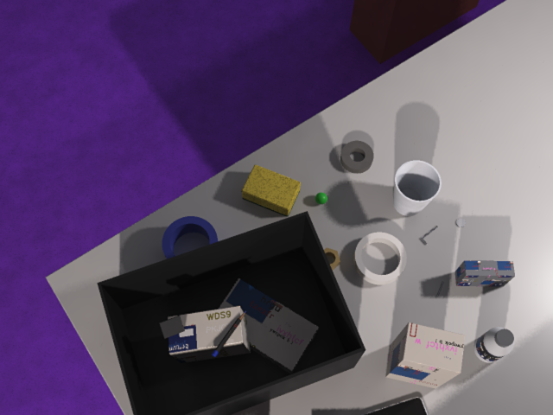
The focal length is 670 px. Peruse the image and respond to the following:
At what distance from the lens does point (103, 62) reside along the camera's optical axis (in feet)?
8.037

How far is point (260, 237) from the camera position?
1.193 meters

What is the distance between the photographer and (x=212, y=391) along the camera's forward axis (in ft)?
3.988

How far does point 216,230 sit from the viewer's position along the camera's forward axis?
134.1cm

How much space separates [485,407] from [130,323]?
0.672 m

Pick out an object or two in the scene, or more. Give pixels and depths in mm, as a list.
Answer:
- cup (415, 187): 1364 mm
- block (172, 327): 1130 mm
- box (272, 326): 1224 mm

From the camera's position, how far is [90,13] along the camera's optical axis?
8.322 ft

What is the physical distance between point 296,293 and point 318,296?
42 mm

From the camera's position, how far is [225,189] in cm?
137.7

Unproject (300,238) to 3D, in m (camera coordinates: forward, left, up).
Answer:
(1.277, -0.045, -0.059)

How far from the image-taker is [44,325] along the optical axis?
2.068 m

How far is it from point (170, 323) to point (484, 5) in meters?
1.990

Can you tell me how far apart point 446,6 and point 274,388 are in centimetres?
175.6

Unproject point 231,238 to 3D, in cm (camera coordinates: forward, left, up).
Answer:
(115.4, 7.9, -5.3)

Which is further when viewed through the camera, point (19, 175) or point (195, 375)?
point (19, 175)

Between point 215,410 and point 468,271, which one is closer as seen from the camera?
point 215,410

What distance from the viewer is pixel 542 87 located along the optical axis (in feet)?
4.853

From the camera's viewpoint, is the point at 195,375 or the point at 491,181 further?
the point at 491,181
